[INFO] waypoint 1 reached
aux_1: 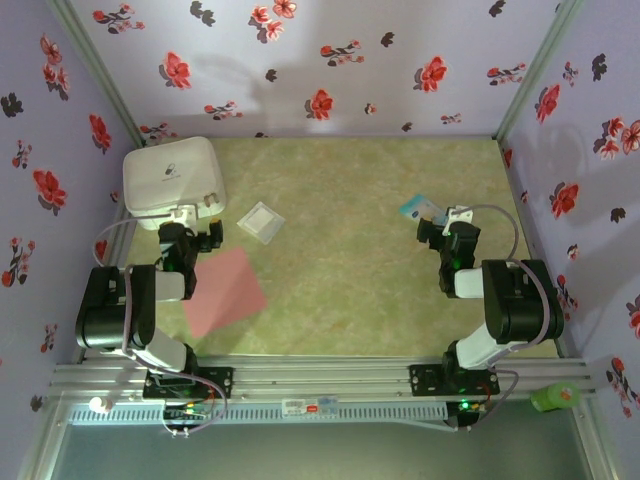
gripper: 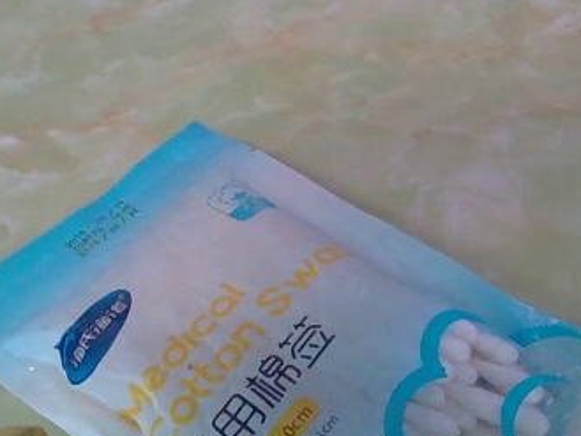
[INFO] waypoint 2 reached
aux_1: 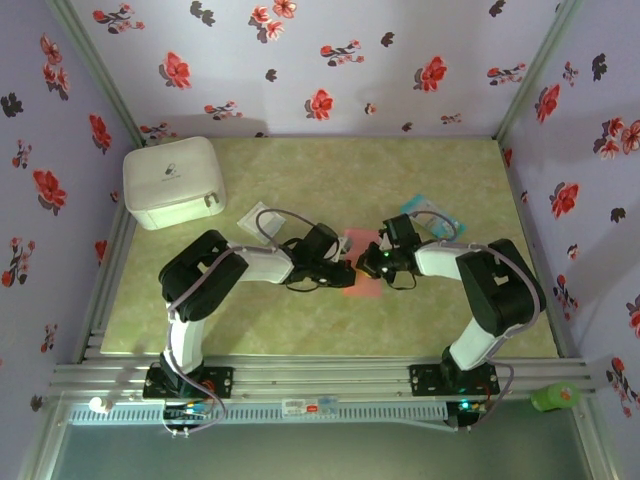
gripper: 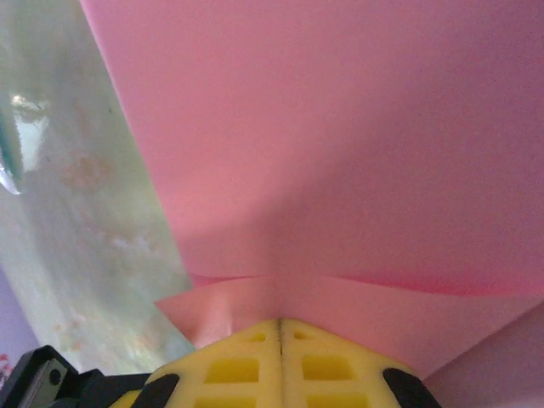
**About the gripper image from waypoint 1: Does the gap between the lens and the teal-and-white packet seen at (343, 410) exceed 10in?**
Nope.

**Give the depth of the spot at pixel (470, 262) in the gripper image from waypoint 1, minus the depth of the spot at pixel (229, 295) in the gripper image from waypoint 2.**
3.2in.

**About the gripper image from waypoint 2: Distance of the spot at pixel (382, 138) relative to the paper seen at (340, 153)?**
0.3in.

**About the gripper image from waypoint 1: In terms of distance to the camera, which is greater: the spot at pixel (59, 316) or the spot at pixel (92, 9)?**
The spot at pixel (92, 9).

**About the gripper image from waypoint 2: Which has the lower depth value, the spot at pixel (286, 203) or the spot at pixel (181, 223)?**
The spot at pixel (286, 203).

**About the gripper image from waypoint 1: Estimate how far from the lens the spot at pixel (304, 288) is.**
6.5in.

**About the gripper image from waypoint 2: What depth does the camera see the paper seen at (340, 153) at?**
2.5in.

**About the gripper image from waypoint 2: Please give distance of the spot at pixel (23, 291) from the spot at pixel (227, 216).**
19.8in.

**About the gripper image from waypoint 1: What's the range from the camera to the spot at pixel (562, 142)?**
8.1in.

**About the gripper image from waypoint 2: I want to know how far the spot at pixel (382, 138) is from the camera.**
2.2in.

